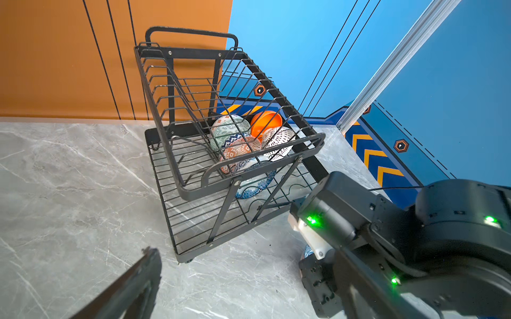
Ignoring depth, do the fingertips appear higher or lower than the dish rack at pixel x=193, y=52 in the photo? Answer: In the photo, the fingertips appear lower than the dish rack at pixel x=193, y=52.
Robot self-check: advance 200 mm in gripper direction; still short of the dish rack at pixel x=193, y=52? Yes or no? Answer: yes
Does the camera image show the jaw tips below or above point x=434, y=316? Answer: The jaw tips appear above point x=434, y=316 in the camera image.
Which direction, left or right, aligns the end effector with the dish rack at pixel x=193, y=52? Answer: Left, no doubt.
